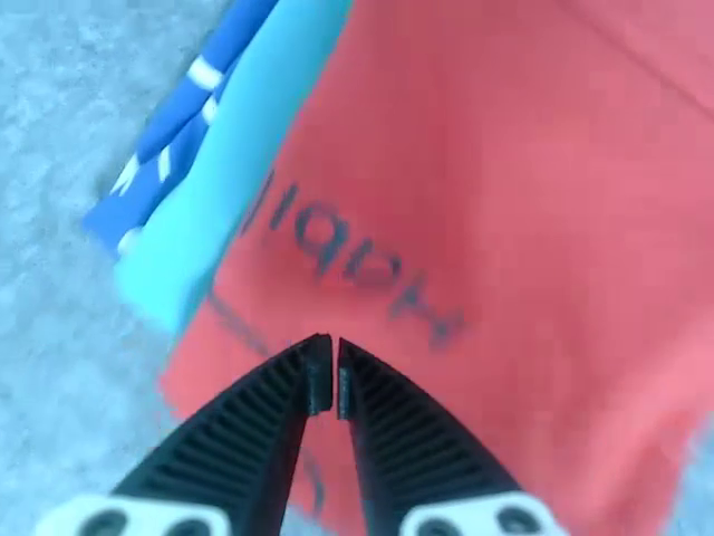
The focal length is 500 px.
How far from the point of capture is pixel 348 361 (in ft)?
0.39

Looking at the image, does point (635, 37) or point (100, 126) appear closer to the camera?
point (635, 37)

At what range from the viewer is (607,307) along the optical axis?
16.9 cm

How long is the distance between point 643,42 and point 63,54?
17.4 centimetres

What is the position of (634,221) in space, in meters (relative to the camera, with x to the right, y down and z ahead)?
(0.084, -0.015, 0.160)

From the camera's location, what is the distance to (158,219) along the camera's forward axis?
0.536 ft

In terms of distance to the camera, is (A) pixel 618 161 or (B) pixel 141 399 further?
(B) pixel 141 399

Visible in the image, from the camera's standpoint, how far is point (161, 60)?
0.16 metres

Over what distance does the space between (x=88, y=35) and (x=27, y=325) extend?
108 mm

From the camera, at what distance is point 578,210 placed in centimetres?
16.0

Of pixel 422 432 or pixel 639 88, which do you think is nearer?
pixel 422 432

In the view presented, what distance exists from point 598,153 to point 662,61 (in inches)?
1.17

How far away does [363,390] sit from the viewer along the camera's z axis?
0.11m

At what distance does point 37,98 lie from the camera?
0.16 metres

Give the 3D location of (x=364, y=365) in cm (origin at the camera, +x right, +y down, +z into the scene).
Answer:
(-0.2, 2.3, 11.8)

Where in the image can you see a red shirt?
(480, 211)

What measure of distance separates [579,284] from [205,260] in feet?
0.41

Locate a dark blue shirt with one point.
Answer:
[185,106]

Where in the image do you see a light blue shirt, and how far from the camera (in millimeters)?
[240,168], 159 millimeters

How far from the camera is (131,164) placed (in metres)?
0.17
